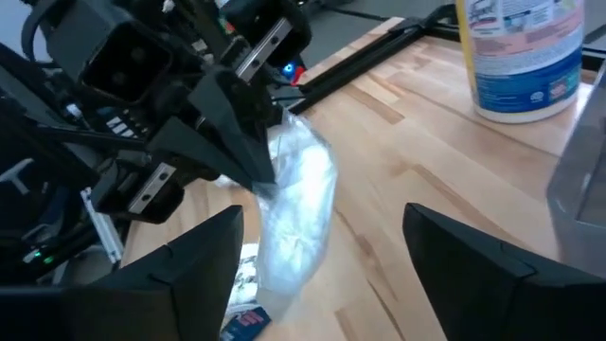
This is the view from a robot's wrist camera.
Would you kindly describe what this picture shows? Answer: The picture shows a black robotic arm on the left gripping a clear, shiny plastic wrapper over a wooden work surface, with a labelled container and a grey object on the right and the dark jaws of another gripper in the foreground.
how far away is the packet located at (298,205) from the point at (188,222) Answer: 44.3 centimeters.
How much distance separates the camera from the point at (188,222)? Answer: 53.8 centimeters.
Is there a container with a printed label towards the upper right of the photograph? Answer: Yes, there is.
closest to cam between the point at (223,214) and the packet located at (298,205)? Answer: The point at (223,214).
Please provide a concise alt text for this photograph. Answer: A black robotic gripper holds a translucent plastic wrapper above a wooden tabletop.
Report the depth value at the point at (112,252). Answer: 56.1 centimeters.
